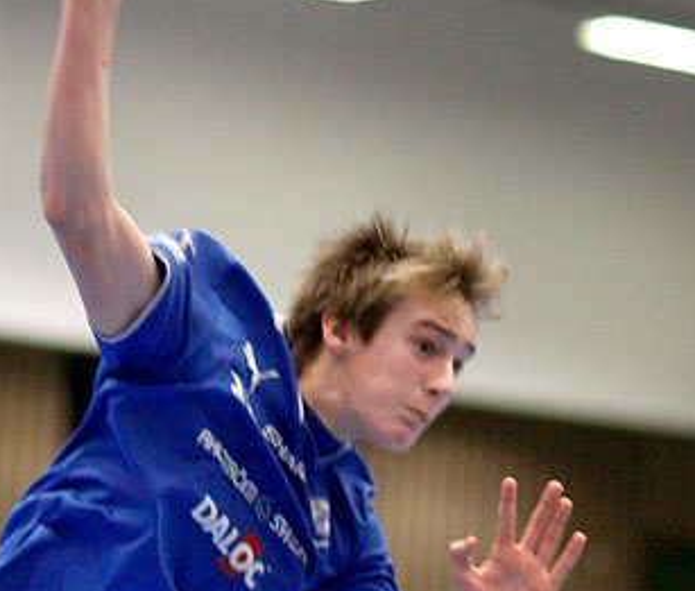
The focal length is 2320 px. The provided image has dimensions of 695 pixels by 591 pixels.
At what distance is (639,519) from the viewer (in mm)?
18327

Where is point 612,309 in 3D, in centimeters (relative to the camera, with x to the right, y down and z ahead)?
(196, 10, 1716)

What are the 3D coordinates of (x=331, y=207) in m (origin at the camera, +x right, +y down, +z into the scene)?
(-0.11, -0.62, 16.43)

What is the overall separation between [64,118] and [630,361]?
1394cm

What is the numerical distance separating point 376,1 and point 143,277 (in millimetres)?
13181

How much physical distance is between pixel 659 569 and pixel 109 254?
15.5 metres

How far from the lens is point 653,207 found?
17387 mm

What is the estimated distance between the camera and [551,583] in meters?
4.03

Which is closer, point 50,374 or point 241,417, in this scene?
point 241,417

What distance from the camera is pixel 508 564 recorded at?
13.4ft

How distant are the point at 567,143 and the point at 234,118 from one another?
2564mm

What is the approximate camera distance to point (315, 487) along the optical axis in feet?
13.6

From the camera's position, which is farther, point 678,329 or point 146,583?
point 678,329

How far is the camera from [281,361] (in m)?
4.03

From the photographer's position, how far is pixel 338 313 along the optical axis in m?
4.23

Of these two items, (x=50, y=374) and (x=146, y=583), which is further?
(x=50, y=374)

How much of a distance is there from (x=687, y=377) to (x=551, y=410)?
3.54 feet

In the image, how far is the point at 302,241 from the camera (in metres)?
16.2

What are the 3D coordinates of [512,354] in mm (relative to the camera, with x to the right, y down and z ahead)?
(1197, 427, 16800)

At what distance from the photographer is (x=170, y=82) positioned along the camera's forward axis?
16.1 metres

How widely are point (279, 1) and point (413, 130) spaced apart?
1319 mm
